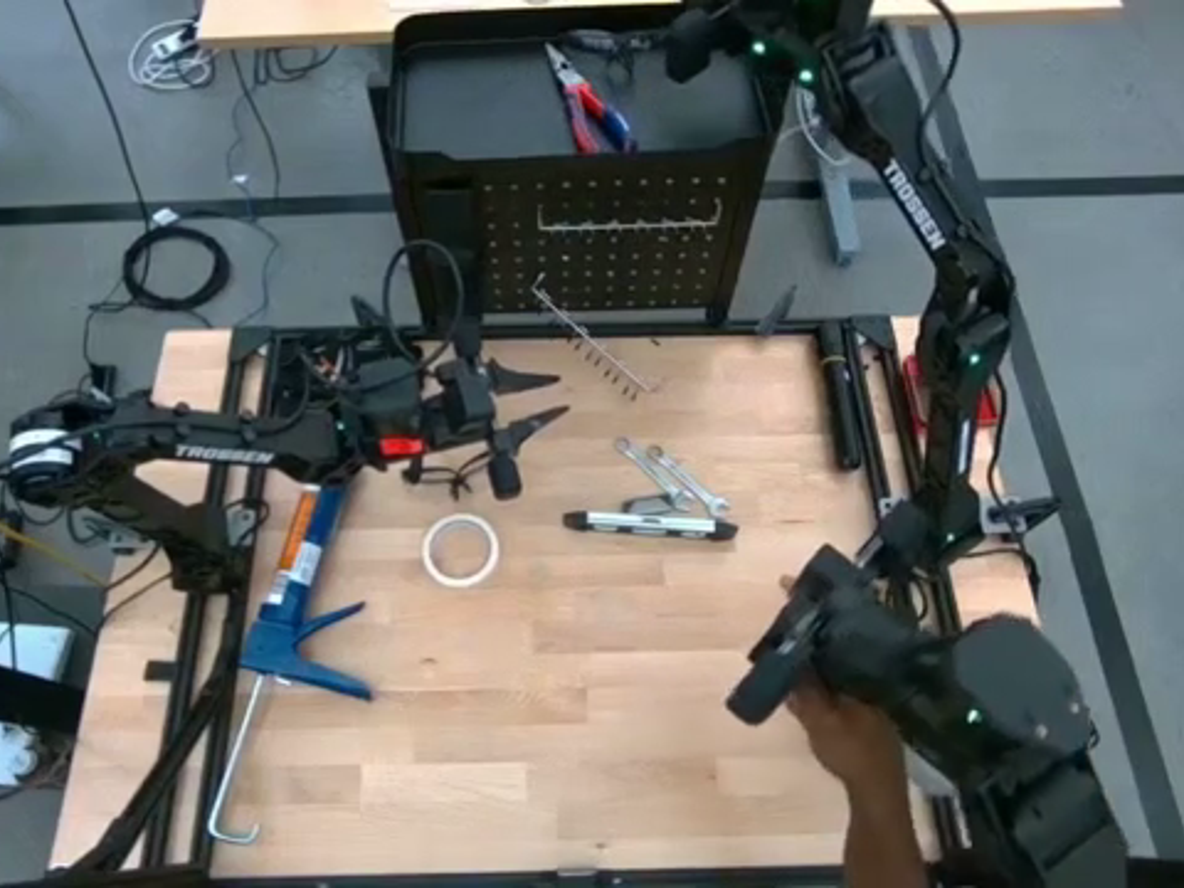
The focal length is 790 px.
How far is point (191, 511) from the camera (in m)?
0.893
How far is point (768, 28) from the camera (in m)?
0.751
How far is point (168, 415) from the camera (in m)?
0.707
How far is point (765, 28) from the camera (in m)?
0.753
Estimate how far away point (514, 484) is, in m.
0.802
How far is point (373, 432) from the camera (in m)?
0.771
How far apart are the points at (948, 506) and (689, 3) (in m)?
0.619
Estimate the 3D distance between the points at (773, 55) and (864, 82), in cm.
10.4
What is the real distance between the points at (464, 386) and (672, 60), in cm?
38.1
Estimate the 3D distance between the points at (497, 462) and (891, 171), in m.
0.464
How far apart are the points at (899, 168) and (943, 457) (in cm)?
32.2
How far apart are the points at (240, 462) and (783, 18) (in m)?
0.672
